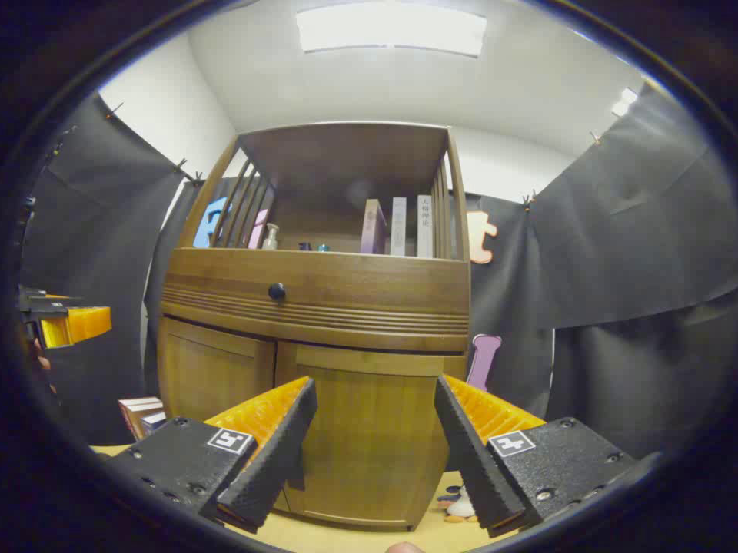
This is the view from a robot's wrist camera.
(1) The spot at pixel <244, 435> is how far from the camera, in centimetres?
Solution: Relative to the camera, the spot at pixel <244, 435> sits at a depth of 6.4 cm.
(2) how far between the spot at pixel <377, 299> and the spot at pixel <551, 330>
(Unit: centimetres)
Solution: The straight-line distance between the spot at pixel <377, 299> and the spot at pixel <551, 330> is 94.0 cm.
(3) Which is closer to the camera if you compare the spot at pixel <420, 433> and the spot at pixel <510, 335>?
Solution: Comparing the spot at pixel <420, 433> and the spot at pixel <510, 335>, the smaller distance from the camera belongs to the spot at pixel <420, 433>.
